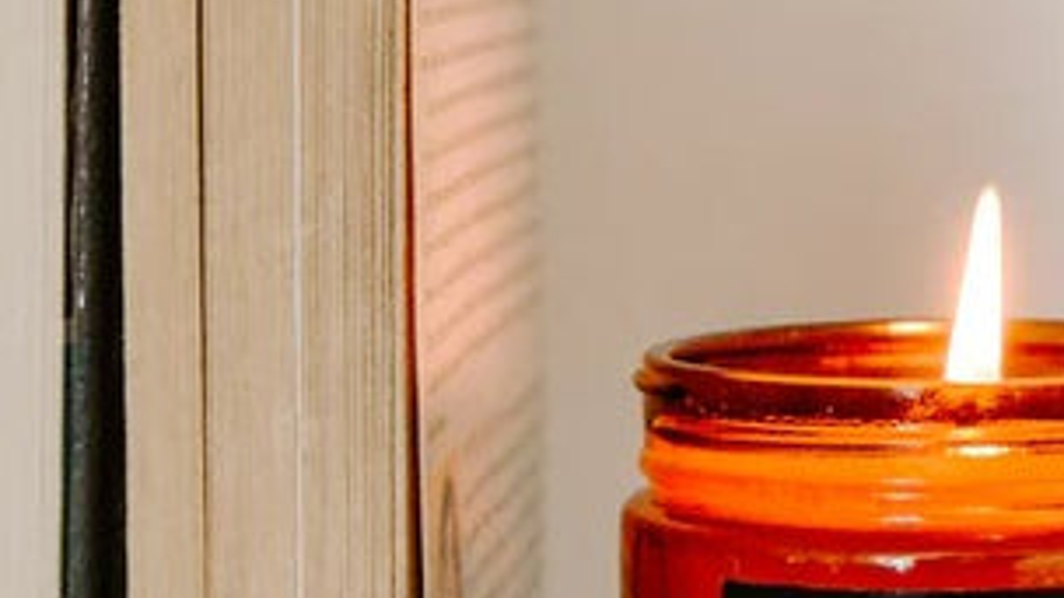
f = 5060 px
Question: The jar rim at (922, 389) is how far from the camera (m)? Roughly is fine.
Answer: 0.55 meters

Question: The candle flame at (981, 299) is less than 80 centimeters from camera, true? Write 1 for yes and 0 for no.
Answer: 1

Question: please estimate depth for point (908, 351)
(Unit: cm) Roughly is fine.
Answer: 61 centimeters

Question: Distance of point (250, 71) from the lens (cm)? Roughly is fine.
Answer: 55 centimeters

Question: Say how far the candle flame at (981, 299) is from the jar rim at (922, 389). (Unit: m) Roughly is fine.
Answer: 0.04 meters

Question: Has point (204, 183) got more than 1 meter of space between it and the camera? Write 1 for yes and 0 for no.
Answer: 0

